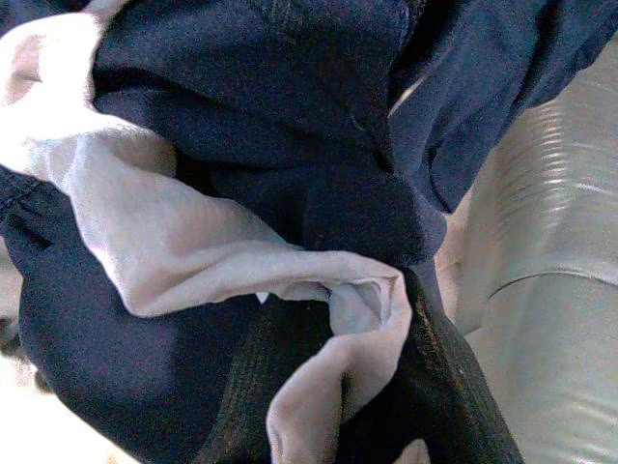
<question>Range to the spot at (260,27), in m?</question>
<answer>about 0.070 meters</answer>
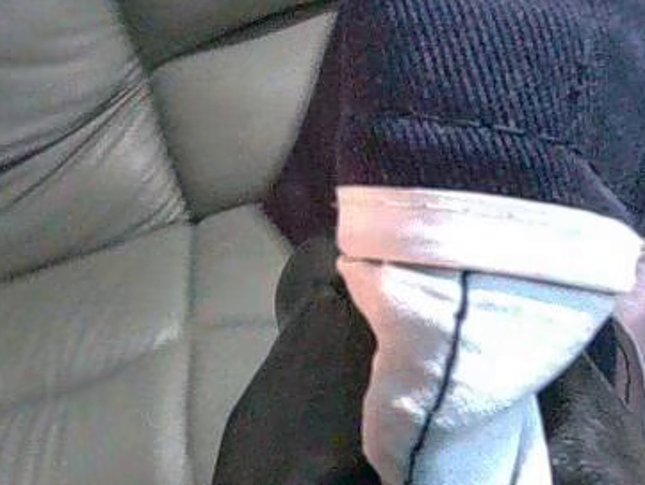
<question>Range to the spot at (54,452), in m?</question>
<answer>about 0.658 meters</answer>
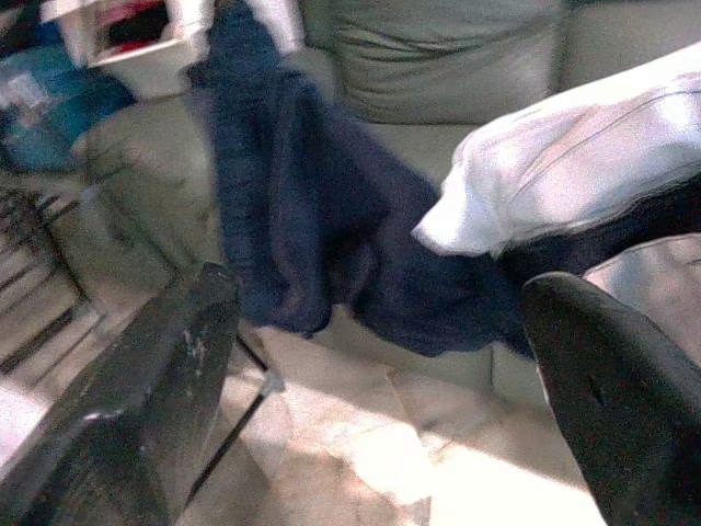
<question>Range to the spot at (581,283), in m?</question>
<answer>about 0.088 meters</answer>
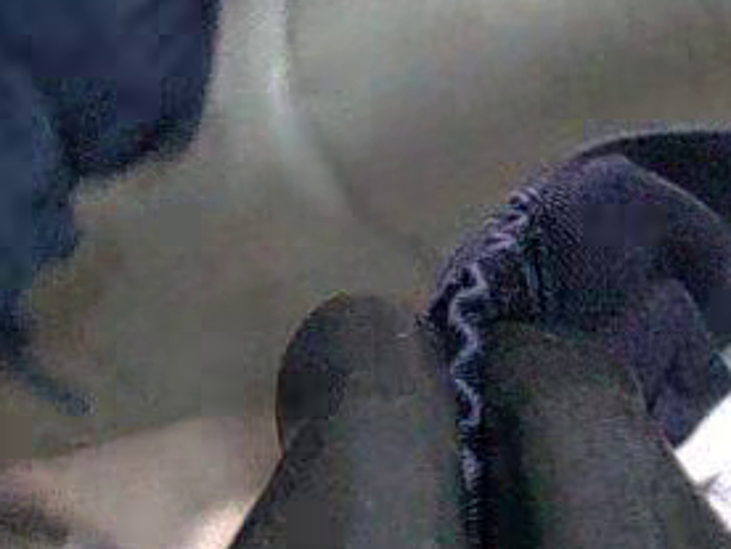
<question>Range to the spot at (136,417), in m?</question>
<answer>about 0.914 meters</answer>
